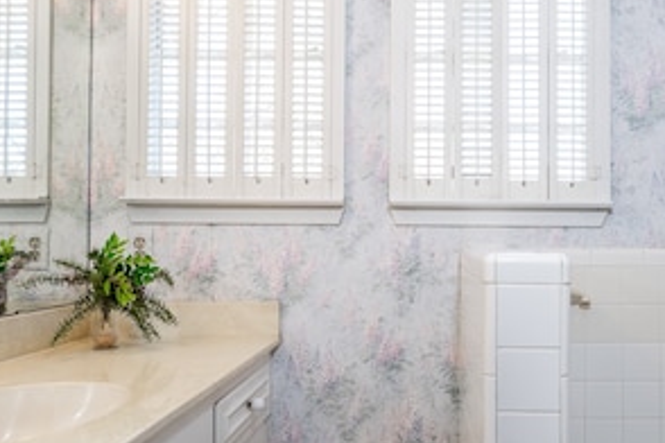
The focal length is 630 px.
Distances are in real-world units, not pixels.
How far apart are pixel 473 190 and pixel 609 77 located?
569 millimetres

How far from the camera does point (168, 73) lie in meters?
2.15

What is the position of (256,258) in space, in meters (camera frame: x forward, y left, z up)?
(2.11, 0.23, -0.12)

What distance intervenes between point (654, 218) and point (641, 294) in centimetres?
26

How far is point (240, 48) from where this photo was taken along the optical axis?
6.91 feet

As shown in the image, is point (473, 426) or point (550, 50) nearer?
point (473, 426)

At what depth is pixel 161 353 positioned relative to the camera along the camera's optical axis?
1.82 metres

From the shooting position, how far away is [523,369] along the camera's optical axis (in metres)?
1.08

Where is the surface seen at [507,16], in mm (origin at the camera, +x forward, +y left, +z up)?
(1983, -571, 658)

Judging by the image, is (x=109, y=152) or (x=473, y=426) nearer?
(x=473, y=426)

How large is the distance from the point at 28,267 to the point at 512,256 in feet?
4.61

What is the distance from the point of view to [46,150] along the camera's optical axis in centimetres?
199

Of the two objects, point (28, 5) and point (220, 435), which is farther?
point (28, 5)

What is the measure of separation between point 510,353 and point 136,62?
5.24ft

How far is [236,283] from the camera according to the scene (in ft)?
6.96

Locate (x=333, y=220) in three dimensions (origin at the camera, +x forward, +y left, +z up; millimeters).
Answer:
(2063, -18, 2)

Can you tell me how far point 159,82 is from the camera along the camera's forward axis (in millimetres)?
2152

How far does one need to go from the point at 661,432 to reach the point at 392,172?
46.2 inches

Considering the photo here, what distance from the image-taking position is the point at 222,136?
6.92ft

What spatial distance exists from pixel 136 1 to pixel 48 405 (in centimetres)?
130

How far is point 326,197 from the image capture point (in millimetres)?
2045
